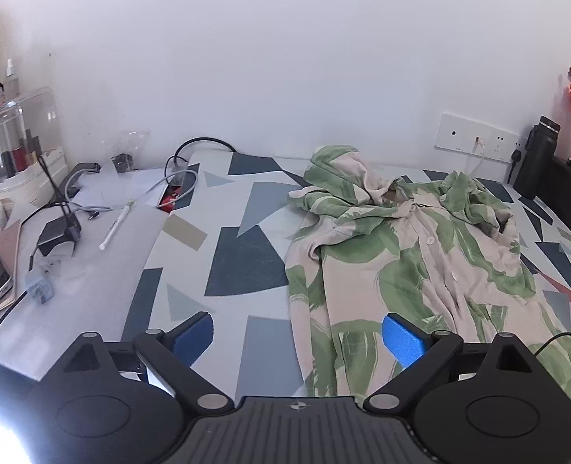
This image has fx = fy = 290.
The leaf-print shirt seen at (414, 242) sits 40.4 cm from the camera.
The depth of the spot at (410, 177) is 60.3 cm.
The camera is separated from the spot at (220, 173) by 55.5 cm.
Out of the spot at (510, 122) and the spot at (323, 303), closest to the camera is the spot at (323, 303).
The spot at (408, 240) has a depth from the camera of 40.3 cm.
